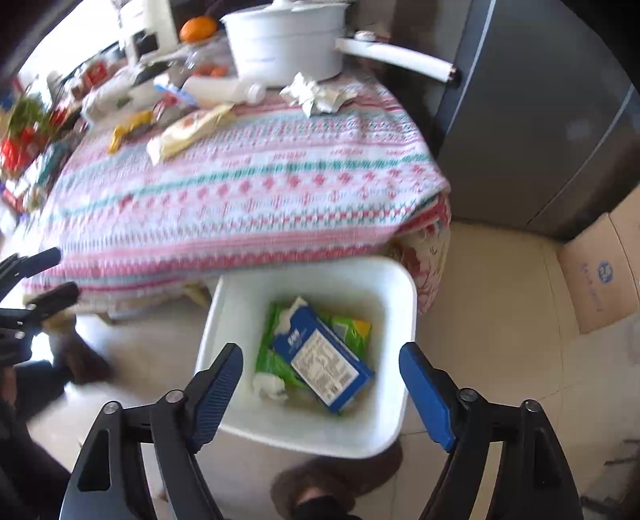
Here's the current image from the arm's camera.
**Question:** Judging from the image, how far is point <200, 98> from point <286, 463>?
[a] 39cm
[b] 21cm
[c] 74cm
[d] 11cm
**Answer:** [c]

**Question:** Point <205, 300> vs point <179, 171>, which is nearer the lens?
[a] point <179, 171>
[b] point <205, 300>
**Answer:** [a]

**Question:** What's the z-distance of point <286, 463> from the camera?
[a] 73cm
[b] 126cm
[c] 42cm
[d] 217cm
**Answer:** [c]

